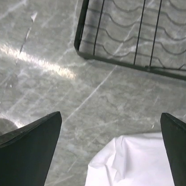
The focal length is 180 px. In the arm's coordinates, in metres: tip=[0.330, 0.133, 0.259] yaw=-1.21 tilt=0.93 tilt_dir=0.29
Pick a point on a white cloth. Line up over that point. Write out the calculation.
White cloth: pixel (148, 171)
Spot straight below the gripper: (105, 108)
Gap right in the picture ≈ 0.097 m
Gap up in the picture ≈ -0.141 m
Picture right, in the arm's axes = (cos(yaw), sin(yaw)) = (cos(-1.21), sin(-1.21)) = (0.353, -0.936)
Picture up, in the arm's axes = (-sin(yaw), cos(yaw)) = (0.936, 0.353)
Move = gap right · picture right + gap up · picture up = 0.097 · (0.353, -0.936) + (-0.141) · (0.936, 0.353) = (-0.098, -0.141) m
Target = tip + move = (0.330, 0.133) + (-0.098, -0.141) = (0.232, -0.008) m
Length of the move = √((-0.098)² + (-0.141)²) = 0.172 m
Lined up before moving (within 0.02 m)? 0.172 ≥ 0.02, so no
